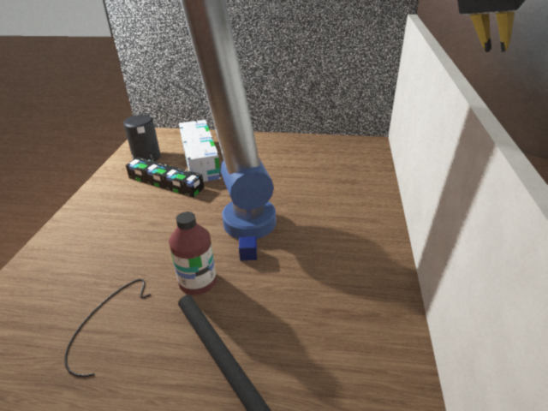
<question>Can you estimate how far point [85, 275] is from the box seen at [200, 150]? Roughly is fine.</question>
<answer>~39 centimetres</answer>
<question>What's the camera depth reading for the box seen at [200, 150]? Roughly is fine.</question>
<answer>~96 centimetres</answer>
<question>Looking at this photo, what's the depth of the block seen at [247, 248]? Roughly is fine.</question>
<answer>~72 centimetres</answer>
